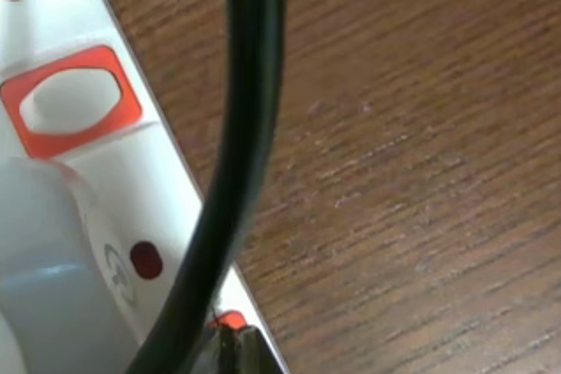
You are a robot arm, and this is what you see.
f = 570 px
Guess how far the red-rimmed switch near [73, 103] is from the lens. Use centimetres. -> About 10.1 centimetres
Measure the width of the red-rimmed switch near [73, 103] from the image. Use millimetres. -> About 15 millimetres
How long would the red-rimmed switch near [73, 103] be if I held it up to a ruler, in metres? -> About 0.021 metres
